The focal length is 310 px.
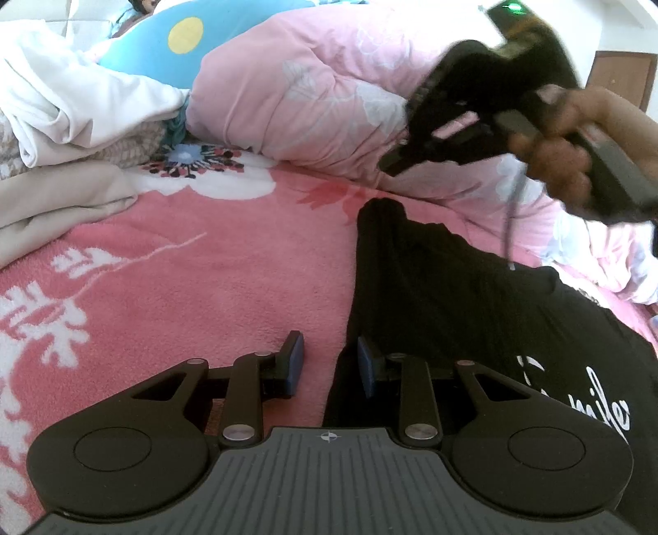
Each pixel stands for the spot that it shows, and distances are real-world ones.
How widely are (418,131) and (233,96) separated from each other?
0.597 ft

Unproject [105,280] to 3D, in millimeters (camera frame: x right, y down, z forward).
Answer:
(-121, 5, 134)

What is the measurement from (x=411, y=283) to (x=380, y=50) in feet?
0.92

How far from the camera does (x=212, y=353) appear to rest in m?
0.13

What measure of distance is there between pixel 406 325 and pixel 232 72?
0.27m

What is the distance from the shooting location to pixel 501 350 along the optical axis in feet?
0.63

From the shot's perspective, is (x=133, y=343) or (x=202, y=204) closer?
(x=133, y=343)

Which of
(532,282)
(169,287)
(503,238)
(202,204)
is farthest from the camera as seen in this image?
(503,238)

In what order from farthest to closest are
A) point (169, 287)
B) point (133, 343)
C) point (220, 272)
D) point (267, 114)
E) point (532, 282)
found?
point (532, 282), point (267, 114), point (220, 272), point (169, 287), point (133, 343)

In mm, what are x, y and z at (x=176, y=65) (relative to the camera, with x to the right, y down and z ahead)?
(-191, -254, 283)

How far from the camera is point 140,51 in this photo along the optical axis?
27.1 cm

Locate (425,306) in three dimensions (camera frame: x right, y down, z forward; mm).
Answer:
(65, 25, 204)

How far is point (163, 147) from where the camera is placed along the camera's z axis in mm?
294

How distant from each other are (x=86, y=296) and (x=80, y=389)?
0.06m

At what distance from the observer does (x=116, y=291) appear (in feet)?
0.43

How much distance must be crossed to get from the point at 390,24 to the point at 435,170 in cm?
20.3

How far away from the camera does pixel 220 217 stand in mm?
228

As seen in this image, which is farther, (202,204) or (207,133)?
(207,133)

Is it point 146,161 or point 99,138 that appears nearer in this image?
point 99,138

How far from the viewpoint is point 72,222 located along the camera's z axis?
0.500ft

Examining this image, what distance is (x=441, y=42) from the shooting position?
0.30 meters

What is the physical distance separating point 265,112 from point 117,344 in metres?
0.25

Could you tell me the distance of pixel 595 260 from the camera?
1.372ft
